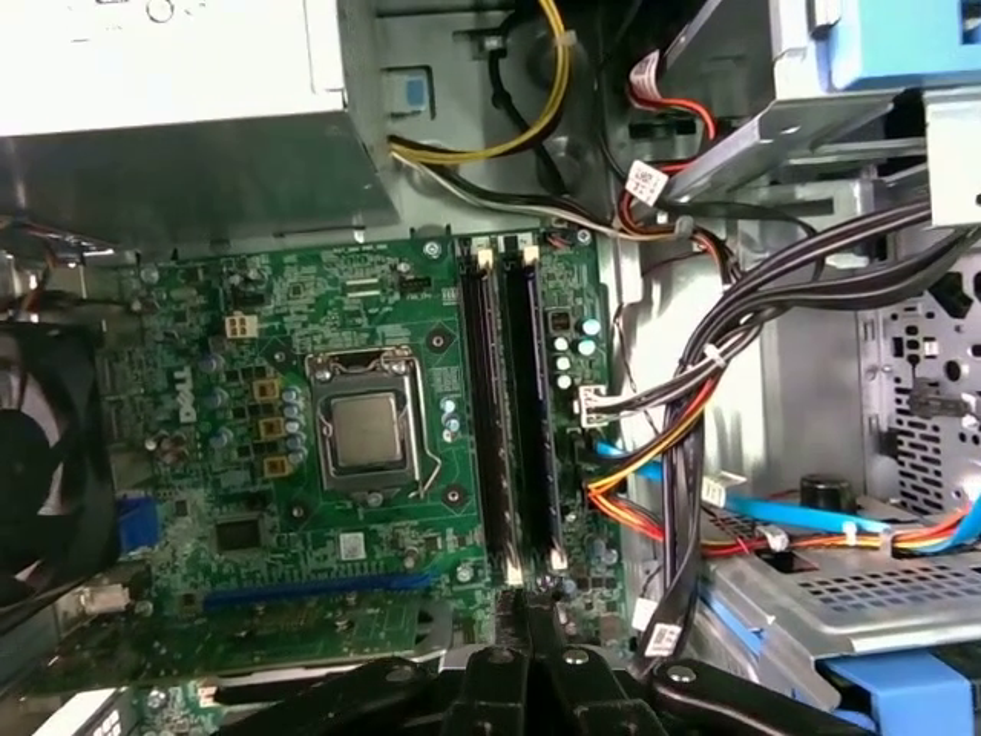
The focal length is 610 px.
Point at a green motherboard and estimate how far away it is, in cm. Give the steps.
Pixel: (339, 474)
Opposite edges: (296, 250), (334, 663)
Span in pixels = √((334 − 296)² + (663 − 250)²) = 415 px
Physical span ≈ 17.9 cm
Depth = focal length × physical span / span in pixels = 610 × 17.9 / 415 = 26.3 cm
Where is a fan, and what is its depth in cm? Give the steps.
Pixel: (59, 537)
Opposite edges: (59, 325), (59, 594)
Span in pixels = 594 − 325 = 269 px
Physical span ≈ 9.3 cm
Depth = focal length × physical span / span in pixels = 610 × 9.3 / 269 = 21.1 cm
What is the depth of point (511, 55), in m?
0.294
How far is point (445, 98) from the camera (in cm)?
29.4
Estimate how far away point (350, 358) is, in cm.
28.6
